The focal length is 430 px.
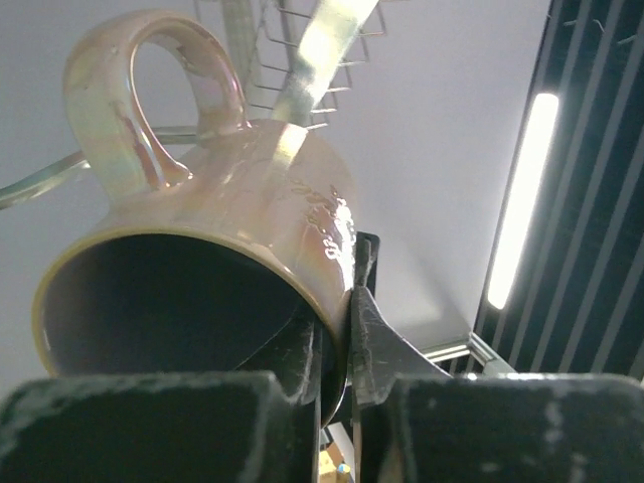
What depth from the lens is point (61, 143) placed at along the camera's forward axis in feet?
1.895

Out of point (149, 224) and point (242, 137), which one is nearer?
point (149, 224)

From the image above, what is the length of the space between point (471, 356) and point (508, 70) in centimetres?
62.8

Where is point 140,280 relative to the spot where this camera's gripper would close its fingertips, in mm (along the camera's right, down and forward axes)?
(-71, -5, 7)

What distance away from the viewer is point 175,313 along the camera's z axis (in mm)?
167

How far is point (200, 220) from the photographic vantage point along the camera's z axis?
10.7 cm

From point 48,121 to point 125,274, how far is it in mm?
524

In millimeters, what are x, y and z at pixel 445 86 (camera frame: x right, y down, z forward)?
(216, -272, 745)

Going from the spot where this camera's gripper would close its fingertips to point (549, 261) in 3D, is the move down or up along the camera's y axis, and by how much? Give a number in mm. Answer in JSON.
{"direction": "down", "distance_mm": 81}

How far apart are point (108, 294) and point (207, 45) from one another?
0.088m

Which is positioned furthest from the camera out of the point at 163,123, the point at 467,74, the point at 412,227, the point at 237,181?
the point at 412,227

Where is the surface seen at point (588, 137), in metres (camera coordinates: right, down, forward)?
(1.194, -0.468, 1.862)

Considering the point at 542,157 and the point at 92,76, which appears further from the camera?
the point at 542,157

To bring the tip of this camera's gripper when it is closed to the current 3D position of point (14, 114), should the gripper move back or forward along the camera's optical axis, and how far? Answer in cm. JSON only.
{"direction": "forward", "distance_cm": 39.8}

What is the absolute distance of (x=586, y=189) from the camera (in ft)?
6.245

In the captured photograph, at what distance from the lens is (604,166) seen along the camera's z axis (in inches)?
70.89

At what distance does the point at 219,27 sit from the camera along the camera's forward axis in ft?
1.914

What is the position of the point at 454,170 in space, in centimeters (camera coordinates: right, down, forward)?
(25.7, -13.8, 82.5)

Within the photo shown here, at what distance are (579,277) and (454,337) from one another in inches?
52.31

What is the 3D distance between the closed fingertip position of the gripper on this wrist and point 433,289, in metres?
0.821

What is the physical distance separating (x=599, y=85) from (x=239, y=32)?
1.904 metres

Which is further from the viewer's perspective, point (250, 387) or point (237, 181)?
point (237, 181)

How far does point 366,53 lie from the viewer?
0.663 metres

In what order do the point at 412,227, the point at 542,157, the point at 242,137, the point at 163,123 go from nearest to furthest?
the point at 242,137 → the point at 163,123 → the point at 412,227 → the point at 542,157

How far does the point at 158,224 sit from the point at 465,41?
761 millimetres

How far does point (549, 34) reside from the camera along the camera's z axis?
6.506 ft

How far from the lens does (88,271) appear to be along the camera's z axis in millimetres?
131
